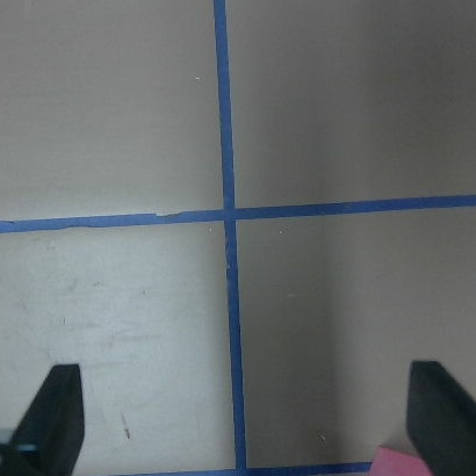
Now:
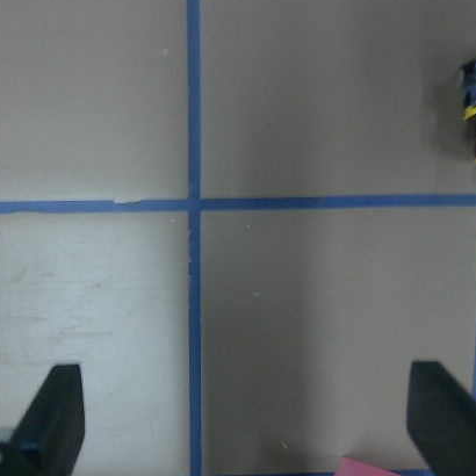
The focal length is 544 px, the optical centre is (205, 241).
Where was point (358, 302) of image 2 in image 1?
[386, 299]
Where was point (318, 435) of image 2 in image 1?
[355, 427]
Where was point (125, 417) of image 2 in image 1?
[173, 414]
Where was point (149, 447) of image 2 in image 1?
[196, 442]
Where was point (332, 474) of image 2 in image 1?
[370, 463]
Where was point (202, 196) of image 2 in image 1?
[237, 206]
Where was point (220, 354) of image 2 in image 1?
[258, 353]
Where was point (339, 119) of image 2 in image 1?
[361, 129]
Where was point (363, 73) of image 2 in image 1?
[382, 87]
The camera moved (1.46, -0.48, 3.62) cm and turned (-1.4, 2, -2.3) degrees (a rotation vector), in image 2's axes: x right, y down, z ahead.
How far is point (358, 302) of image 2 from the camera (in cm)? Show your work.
In image 1: (386, 299)
Lens distortion: small
Corrected for the turn = (386, 299) rotated by (1.4, -2, 2.3) degrees = (363, 292)
Shift in y = 292 - 302 = -10 px
Pixels from centre = 292 - 241 = 51 px
Depth = (focal length * move down - pixels from centre * move ahead) / shift = (544 * (-0.48) - 51 * 3.62) / (-10) = (-261.12 - 184.62) / (-10) = -445.74 / (-10) = 44.6 cm
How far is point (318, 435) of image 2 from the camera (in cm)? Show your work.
In image 1: (355, 427)
Lens distortion: small
Corrected for the turn = (355, 427) rotated by (1.4, -2, 2.3) degrees = (326, 416)
Shift in y = 416 - 435 = -19 px
Pixels from centre = 416 - 241 = 175 px
Depth = (focal length * move down - pixels from centre * move ahead) / shift = (544 * (-0.48) - 175 * 3.62) / (-19) = (-261.12 - 633.5) / (-19) = -894.62 / (-19) = 47.1 cm
